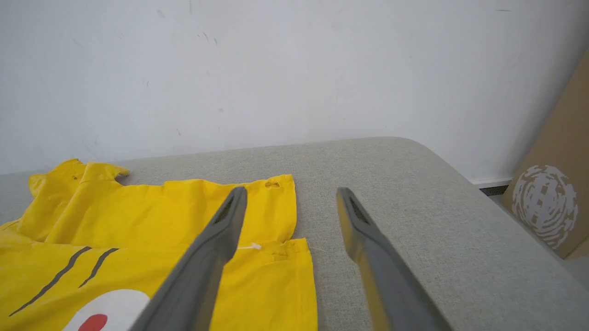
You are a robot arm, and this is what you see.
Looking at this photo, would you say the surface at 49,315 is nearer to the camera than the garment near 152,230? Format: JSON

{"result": true}

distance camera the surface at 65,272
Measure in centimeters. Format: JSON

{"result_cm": 22}

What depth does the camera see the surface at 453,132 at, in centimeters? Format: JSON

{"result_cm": 65}

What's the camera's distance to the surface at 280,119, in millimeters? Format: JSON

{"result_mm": 598}

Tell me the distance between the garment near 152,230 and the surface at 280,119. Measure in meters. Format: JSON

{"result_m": 0.40}

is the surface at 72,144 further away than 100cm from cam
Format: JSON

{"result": false}

